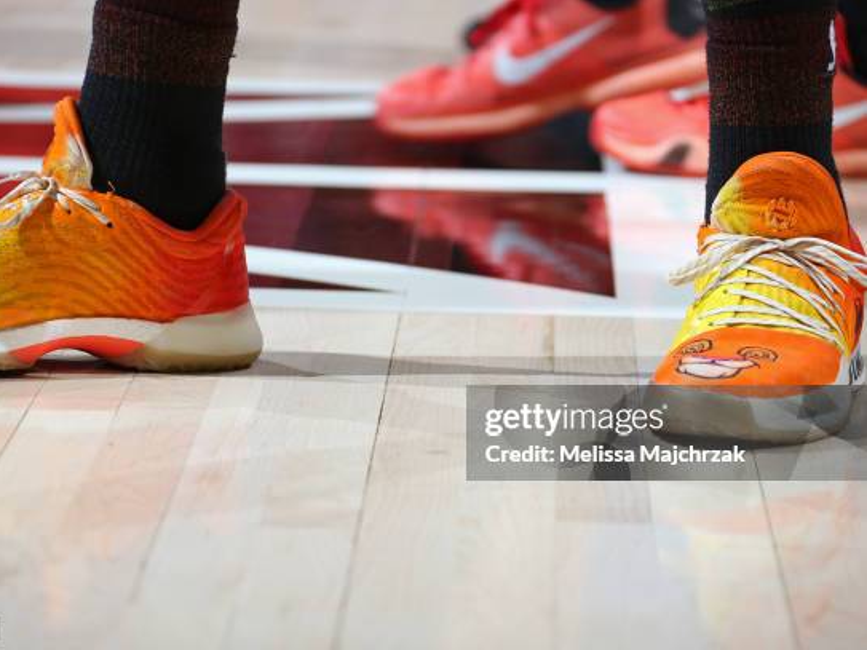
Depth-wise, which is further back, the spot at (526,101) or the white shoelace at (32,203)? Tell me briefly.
The farther one is the spot at (526,101).
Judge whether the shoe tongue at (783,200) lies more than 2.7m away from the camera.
No
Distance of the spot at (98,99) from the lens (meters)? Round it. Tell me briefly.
Looks like 1.7m.
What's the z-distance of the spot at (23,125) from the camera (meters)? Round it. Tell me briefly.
It's roughly 2.4m from the lens.
